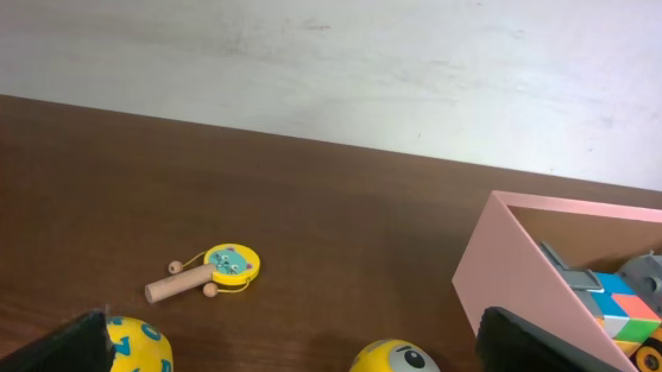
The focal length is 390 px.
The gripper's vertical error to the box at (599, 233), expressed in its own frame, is 11 cm down.
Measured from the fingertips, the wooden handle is 24 cm away.
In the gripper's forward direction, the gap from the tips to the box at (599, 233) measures 21 cm.
